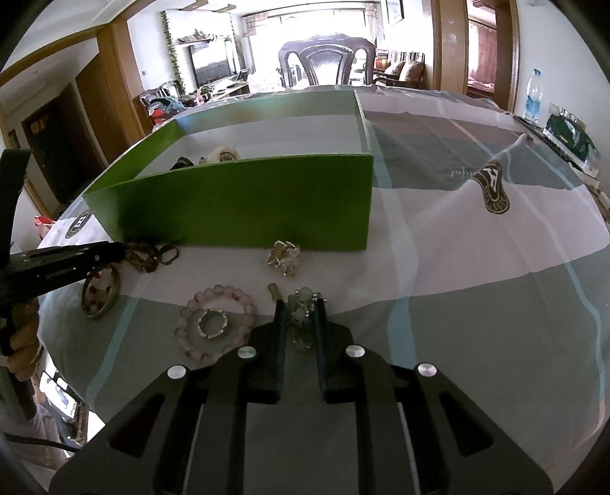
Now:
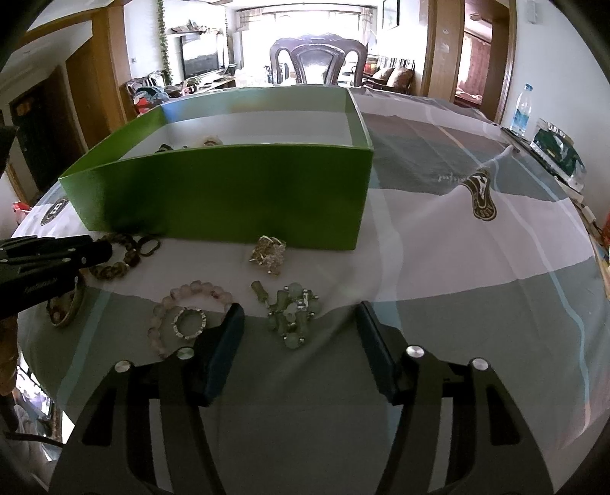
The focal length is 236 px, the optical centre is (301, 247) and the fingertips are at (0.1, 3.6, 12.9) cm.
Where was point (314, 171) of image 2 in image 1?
[323, 180]
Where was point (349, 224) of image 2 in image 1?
[359, 227]
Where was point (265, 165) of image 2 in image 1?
[279, 176]
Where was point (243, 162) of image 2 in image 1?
[257, 174]
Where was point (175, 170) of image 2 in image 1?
[193, 184]
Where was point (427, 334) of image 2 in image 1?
[438, 333]
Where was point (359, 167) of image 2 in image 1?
[366, 173]
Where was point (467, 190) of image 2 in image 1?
[477, 184]
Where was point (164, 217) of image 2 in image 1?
[184, 226]
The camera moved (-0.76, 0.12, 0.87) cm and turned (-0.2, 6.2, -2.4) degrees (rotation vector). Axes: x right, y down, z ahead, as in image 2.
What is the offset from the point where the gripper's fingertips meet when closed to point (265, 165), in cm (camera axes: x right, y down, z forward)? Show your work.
In image 1: (279, 176)
Lens distortion: too large to triangulate
Estimated depth ~ 11.5 cm
Right of the camera ~ -1.8 cm
Down from the camera ~ -4.2 cm
From the fingertips = (right, down, depth) - fingertips = (-1.8, -4.2, 11.5) - (0.1, 3.6, 12.9) = (-1.9, -7.8, -1.4) cm
Between the fingers? no
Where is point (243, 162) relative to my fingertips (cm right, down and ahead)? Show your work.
In image 1: (257, 174)
Lens distortion: too large to triangulate
Estimated depth ~ 11.4 cm
Right of the camera ~ -3.0 cm
Down from the camera ~ -4.5 cm
From the fingertips = (right, down, depth) - fingertips = (-3.0, -4.5, 11.4) - (0.1, 3.6, 12.9) = (-3.1, -8.1, -1.5) cm
Between the fingers? no
